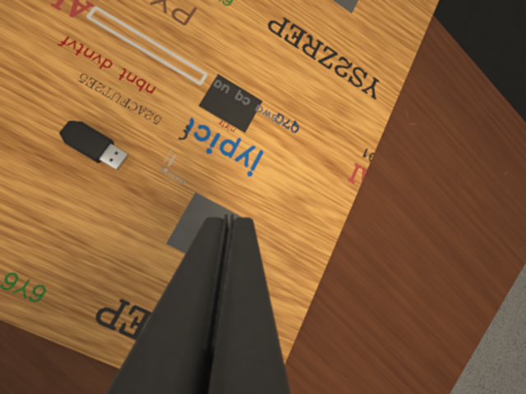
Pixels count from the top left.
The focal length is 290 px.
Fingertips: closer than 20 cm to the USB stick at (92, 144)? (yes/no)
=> Yes.
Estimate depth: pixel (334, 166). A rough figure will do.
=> Approx. 22 cm.
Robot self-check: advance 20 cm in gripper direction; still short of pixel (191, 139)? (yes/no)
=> No.
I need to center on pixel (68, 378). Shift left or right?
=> Left.
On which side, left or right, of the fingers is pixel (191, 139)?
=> Left.
